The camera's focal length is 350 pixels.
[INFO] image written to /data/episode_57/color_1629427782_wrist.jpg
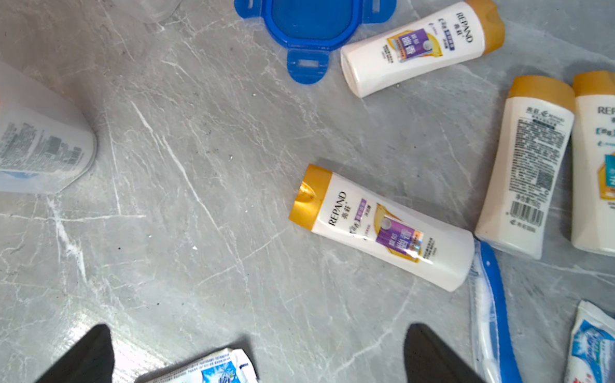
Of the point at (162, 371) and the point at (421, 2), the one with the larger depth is the point at (421, 2).
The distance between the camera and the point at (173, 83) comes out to 27.3 cm.
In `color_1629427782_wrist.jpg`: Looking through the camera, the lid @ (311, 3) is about 28.1 cm away.
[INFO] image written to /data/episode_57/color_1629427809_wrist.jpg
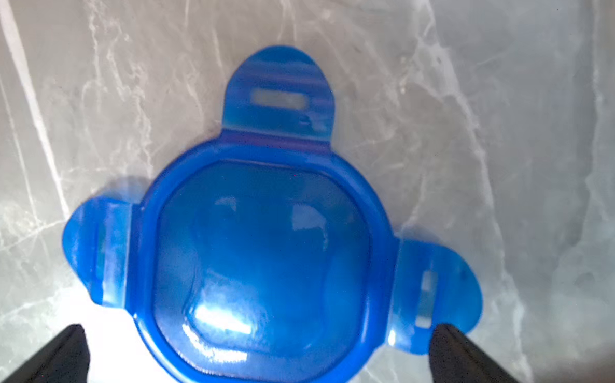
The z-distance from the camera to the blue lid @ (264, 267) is 11.6 cm.
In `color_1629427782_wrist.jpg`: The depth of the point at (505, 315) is 26.1 cm.
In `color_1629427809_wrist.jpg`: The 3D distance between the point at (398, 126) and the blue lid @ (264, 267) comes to 6.0 cm.
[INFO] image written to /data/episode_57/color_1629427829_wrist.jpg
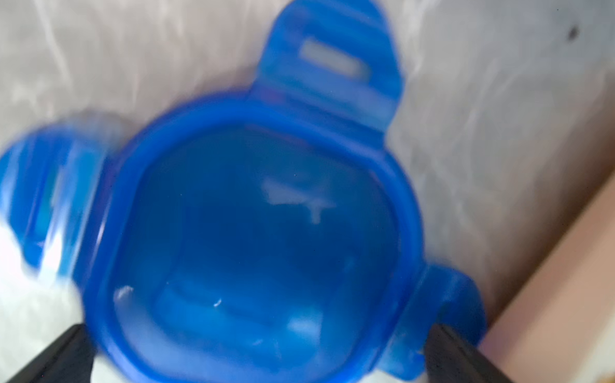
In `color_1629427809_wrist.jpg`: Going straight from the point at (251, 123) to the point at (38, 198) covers 7.6 cm.
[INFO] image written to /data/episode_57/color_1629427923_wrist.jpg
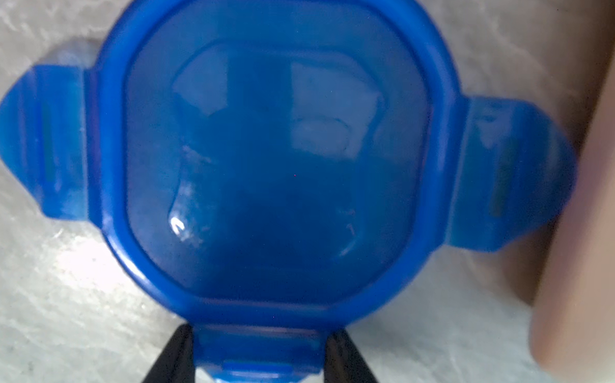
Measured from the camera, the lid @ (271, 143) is 8.0 cm away.
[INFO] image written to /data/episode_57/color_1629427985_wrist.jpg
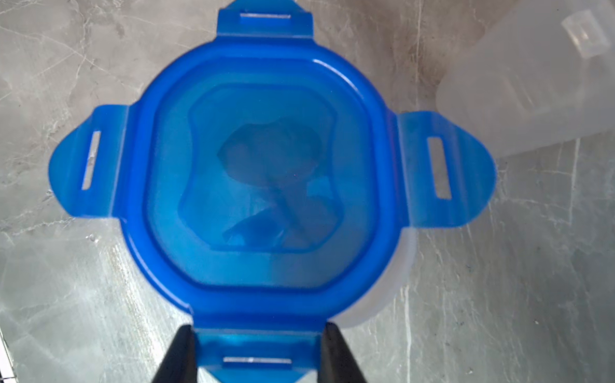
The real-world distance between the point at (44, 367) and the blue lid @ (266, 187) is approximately 24.6 cm.
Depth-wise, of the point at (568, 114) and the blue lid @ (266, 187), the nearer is the blue lid @ (266, 187).
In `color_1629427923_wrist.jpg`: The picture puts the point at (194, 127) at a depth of 7.7 cm.
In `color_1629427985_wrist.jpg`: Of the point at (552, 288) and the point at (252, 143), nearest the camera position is the point at (252, 143).
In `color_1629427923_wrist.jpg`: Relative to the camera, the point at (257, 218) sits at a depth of 8.6 cm.
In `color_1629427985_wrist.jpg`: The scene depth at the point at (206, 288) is 9.1 cm.
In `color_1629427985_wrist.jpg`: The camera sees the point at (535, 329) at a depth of 25.8 cm.
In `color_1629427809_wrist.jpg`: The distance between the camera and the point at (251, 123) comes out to 10.7 cm.
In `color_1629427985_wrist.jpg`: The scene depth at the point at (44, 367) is 23.4 cm.
